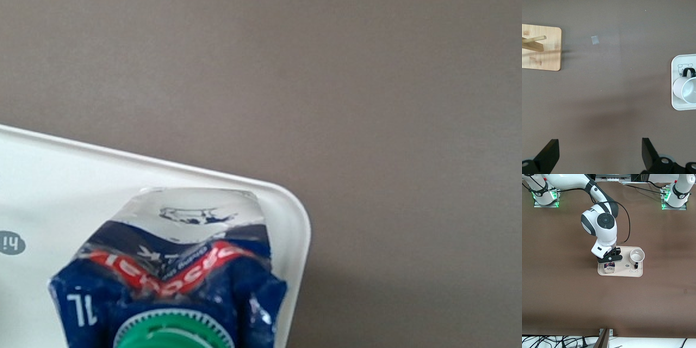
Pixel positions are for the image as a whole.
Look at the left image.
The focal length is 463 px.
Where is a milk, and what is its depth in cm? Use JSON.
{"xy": [168, 297], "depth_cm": 10.8}
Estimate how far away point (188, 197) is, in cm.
30.0
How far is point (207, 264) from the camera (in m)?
0.118
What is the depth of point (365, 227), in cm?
32.0
